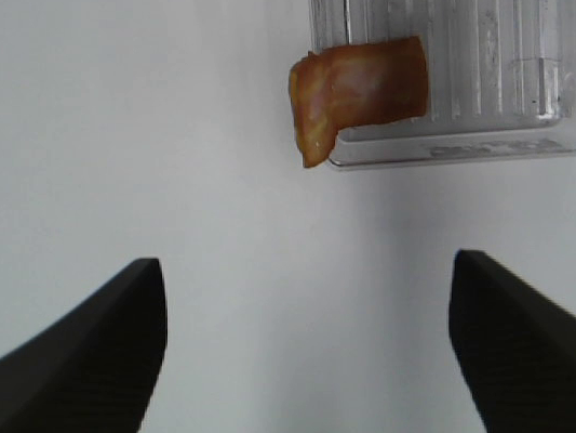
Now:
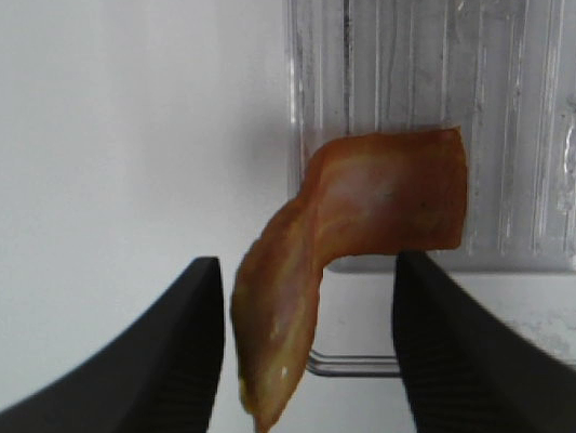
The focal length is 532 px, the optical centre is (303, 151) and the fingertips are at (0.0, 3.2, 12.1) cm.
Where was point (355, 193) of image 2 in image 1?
[355, 84]
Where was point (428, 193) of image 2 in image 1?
[402, 79]
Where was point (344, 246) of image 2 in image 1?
[351, 119]
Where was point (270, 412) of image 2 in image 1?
[312, 158]
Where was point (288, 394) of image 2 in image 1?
[320, 159]
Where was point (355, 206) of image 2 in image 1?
[356, 93]
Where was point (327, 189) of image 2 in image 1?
[337, 77]
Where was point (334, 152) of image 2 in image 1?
[340, 53]
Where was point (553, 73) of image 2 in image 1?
out of view
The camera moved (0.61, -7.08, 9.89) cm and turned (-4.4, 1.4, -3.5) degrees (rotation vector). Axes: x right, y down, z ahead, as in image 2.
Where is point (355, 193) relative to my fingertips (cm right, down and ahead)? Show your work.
Match in image 1: (355, 84)
Lens distortion: small
Without the rotation = (355, 84) rotated by (4.4, -1.4, 3.5) degrees = (348, 45)
Shift in y = 45 - 193 = -148 px
Pixels from centre = 45 - 151 = -106 px
Depth = (focal length × move down - pixels from centre × move ahead) / shift = (532 × (-7.08) - (-106) × 9.89) / (-148) = (-3766.56 - (-1048.34)) / (-148) = -2718.22 / (-148) = 18.4 cm
Right of the camera = (x - centre x) × depth / focal length = (355 - 303) × 18.4 / 532 = 1.8 cm
Down from the camera = (y - centre y) × depth / focal length = (193 - 151) × 18.4 / 532 = 1.5 cm
From the fingertips = (right, down, depth) - fingertips = (1.8, 1.5, 18.4) - (0.0, 3.2, 12.1) = (1.8, -1.7, 6.3) cm
Between the fingers? no
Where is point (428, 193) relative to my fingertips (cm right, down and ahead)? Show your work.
Match in image 1: (402, 79)
Lens distortion: small
Without the rotation = (402, 79) rotated by (4.4, -1.4, 3.5) degrees = (395, 43)
Shift in y = 43 - 193 = -150 px
Pixels from centre = 43 - 151 = -108 px
Depth = (focal length × move down - pixels from centre × move ahead) / shift = (532 × (-7.08) - (-108) × 9.89) / (-150) = (-3766.56 - (-1068.12)) / (-150) = -2698.44 / (-150) = 18.0 cm
Right of the camera = (x - centre x) × depth / focal length = (428 - 303) × 18.0 / 532 = 4.2 cm
Down from the camera = (y - centre y) × depth / focal length = (193 - 151) × 18.0 / 532 = 1.4 cm
From the fingertips = (right, down, depth) - fingertips = (4.2, 1.4, 18.0) - (0.0, 3.2, 12.1) = (4.2, -1.8, 5.9) cm
Between the fingers? no
